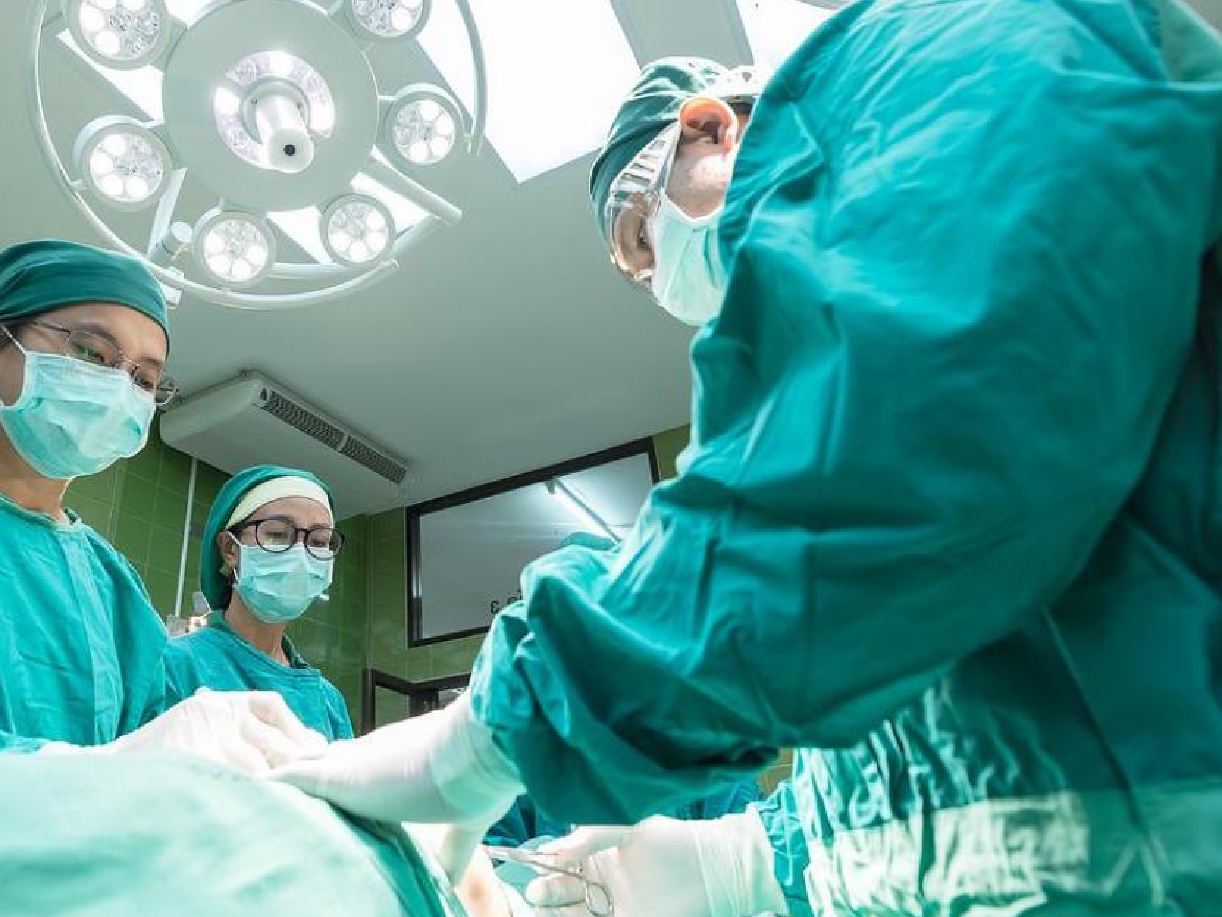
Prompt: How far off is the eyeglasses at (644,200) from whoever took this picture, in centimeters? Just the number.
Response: 102.6

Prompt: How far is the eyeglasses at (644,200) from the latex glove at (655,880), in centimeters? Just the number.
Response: 58.9

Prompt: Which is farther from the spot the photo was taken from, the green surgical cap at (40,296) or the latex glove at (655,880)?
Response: green surgical cap

